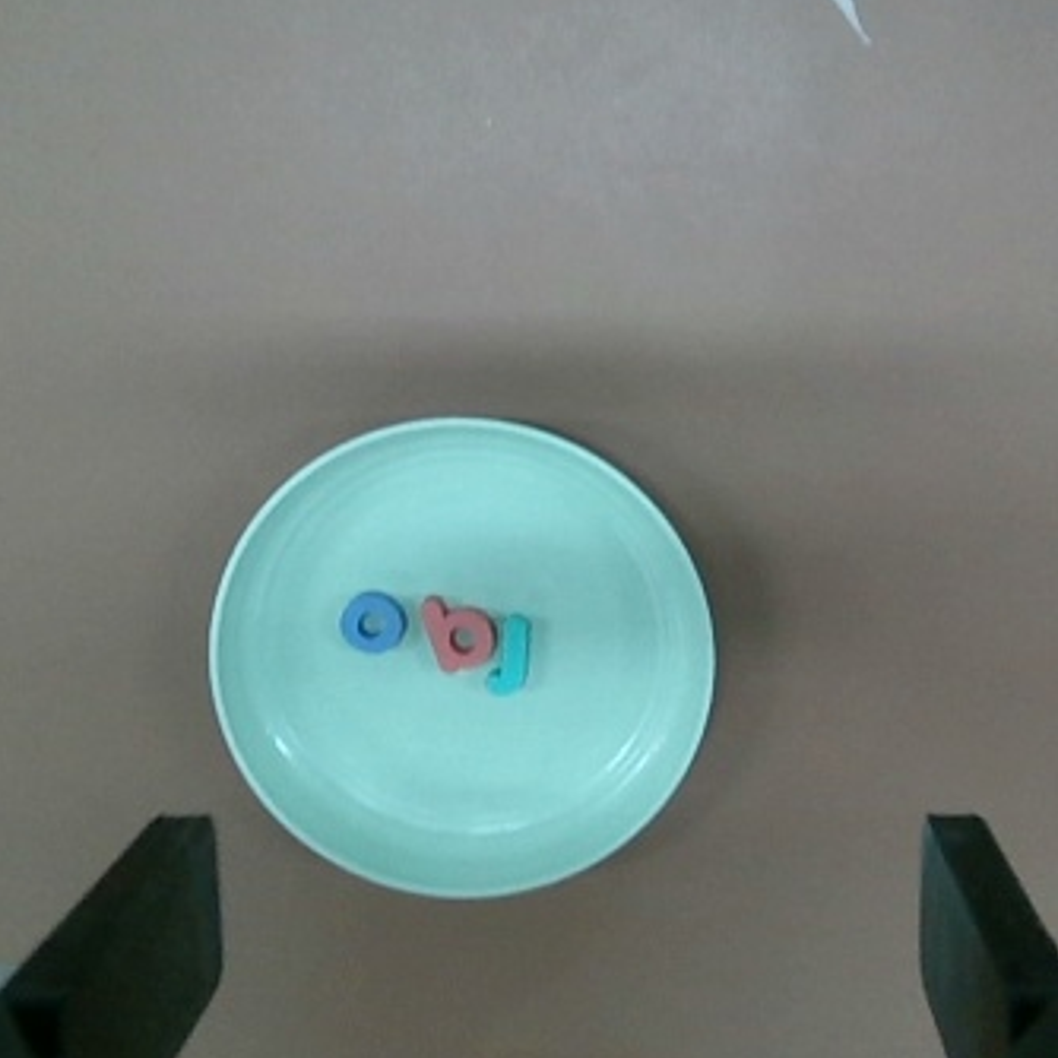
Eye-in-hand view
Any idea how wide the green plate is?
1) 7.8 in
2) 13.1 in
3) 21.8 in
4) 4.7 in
1

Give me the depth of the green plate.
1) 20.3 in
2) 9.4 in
1

